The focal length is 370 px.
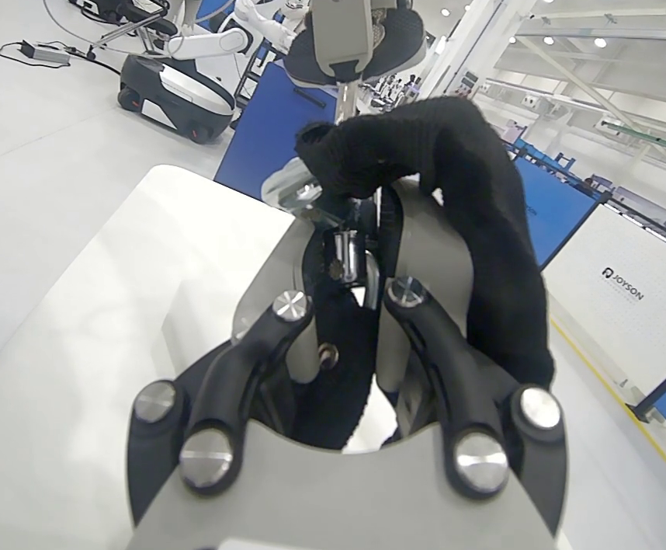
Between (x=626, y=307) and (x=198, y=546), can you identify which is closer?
(x=198, y=546)

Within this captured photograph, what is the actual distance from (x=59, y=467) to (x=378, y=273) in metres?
0.280

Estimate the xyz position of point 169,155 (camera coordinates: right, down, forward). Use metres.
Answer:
(-0.991, -0.718, 2.196)

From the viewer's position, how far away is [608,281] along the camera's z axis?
10.382ft

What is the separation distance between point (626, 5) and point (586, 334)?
4933 millimetres

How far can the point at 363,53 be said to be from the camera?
12.1 cm

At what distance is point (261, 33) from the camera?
6.376ft

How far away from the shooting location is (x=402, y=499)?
6.0cm

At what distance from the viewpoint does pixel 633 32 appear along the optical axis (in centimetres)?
449.2

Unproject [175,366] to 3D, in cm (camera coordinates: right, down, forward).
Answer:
(-14.5, 8.6, 36.5)

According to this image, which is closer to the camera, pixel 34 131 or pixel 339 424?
pixel 339 424

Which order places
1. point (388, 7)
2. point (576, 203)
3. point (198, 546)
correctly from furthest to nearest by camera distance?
point (576, 203)
point (388, 7)
point (198, 546)

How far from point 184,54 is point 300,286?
2.612 metres

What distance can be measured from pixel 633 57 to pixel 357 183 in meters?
7.461

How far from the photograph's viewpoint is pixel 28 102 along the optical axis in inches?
70.46

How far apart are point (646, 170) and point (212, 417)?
680.9 centimetres

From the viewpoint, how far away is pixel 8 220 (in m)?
1.232

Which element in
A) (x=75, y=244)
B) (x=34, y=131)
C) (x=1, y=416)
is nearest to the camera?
(x=1, y=416)

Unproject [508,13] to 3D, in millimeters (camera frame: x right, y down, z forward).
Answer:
(2436, -3510, 4466)

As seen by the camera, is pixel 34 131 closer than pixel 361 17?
No

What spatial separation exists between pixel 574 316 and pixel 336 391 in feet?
12.709

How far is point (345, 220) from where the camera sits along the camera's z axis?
10.5cm

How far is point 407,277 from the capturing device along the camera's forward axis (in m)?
0.092
